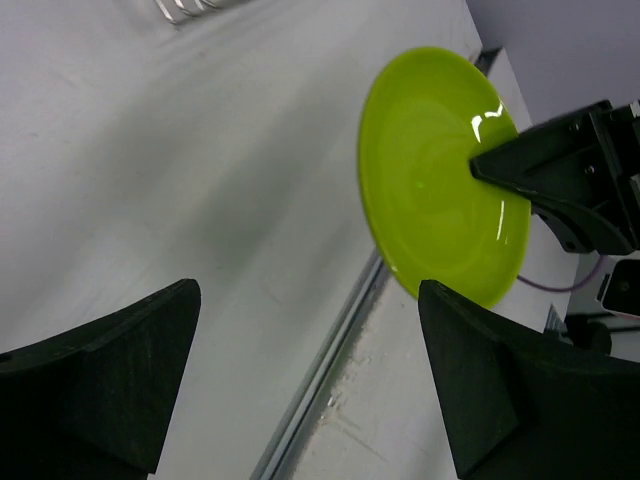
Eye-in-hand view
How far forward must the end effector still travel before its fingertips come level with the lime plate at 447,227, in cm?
7.6

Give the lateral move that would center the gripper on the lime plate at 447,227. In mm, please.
right: 81

